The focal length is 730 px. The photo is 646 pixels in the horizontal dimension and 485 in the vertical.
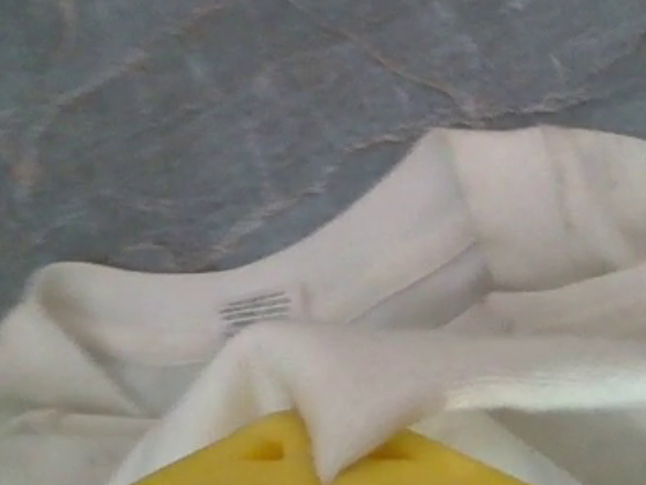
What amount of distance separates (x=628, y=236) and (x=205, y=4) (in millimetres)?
146

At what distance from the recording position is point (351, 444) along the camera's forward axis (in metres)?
0.082

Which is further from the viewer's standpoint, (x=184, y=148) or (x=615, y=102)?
(x=184, y=148)

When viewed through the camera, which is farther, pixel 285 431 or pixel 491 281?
pixel 491 281

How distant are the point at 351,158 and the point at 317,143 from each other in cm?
1.2

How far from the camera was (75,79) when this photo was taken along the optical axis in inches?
10.00

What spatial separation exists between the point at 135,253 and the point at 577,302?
0.146 m

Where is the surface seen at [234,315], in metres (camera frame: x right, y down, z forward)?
(-0.027, 0.022, 0.226)

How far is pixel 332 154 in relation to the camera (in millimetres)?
213

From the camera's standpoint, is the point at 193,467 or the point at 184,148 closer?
the point at 193,467

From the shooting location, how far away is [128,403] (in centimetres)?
23.8

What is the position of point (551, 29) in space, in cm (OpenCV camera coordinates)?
(5.9, -5.5, 18.4)

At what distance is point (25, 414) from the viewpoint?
251mm

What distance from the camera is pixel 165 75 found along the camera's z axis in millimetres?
237

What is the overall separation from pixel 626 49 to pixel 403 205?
69 mm

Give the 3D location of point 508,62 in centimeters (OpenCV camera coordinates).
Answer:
(4.9, -4.8, 18.9)

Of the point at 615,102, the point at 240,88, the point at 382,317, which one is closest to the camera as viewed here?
the point at 615,102

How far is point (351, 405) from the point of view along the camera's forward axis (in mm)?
87

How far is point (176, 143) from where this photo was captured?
237 millimetres

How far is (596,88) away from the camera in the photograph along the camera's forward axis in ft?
0.592

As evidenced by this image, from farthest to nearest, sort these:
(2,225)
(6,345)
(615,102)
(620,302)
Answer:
(2,225) → (6,345) → (615,102) → (620,302)

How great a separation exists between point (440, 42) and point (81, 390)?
0.158m
